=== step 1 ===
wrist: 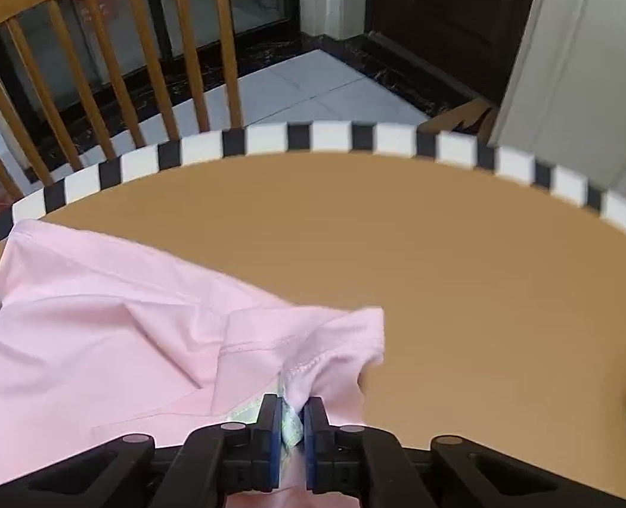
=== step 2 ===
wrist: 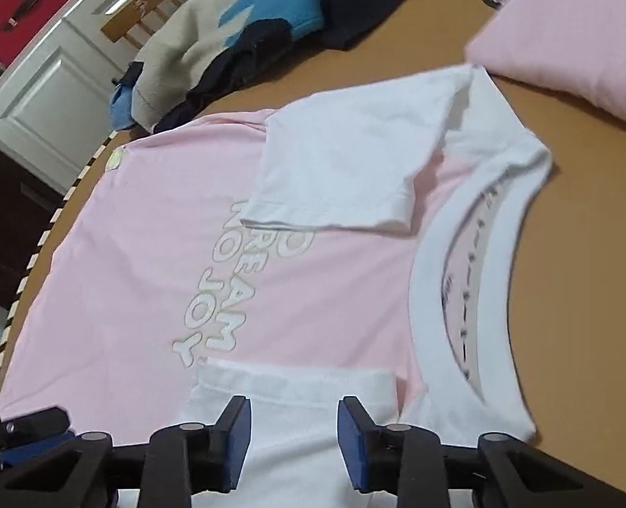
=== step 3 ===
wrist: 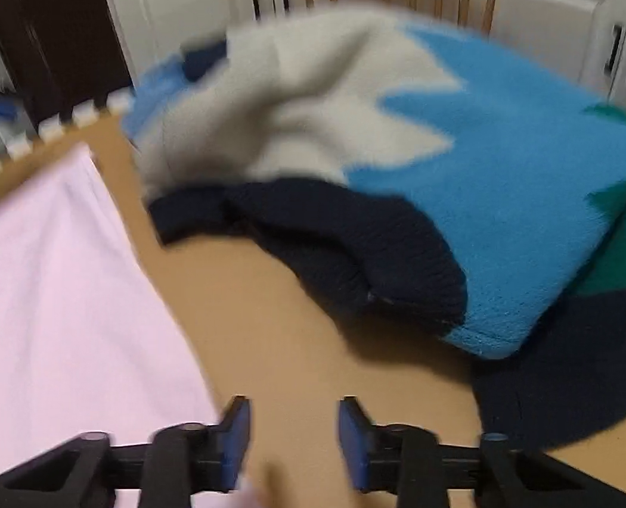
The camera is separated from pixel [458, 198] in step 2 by 24.4 centimeters.
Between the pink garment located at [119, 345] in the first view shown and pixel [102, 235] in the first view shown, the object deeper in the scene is pixel [102, 235] in the first view shown.
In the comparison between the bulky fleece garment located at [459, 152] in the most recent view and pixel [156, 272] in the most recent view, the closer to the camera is the bulky fleece garment located at [459, 152] in the most recent view.
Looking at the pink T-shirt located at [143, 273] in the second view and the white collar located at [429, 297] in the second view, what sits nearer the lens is the white collar.
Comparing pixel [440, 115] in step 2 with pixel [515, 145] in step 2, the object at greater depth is pixel [440, 115] in step 2.
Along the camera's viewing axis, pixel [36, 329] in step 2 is 46.8 centimeters out.
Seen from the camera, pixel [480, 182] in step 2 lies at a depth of 24.1 centimeters.
